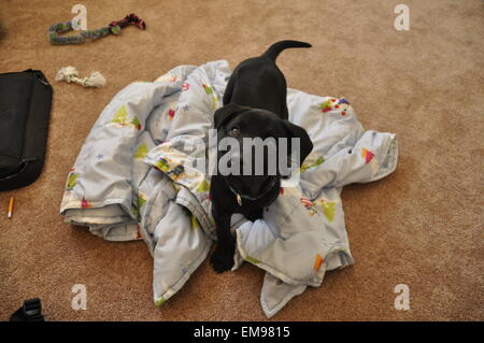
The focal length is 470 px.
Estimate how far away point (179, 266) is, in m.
0.910
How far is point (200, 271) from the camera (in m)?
0.957
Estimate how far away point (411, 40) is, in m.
1.513
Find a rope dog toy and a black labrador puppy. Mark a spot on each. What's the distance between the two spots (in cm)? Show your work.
Rope dog toy: pixel (90, 33), depth ≈ 143.1 cm
Black labrador puppy: pixel (251, 120), depth ≈ 83.5 cm
Gap across the image ≈ 57.3 cm
Depth gap = 143.1 − 83.5 = 59.6 cm
Distance = √(gap across the image² + depth gap²) = √(57.3² + 59.6²) = 82.7 cm
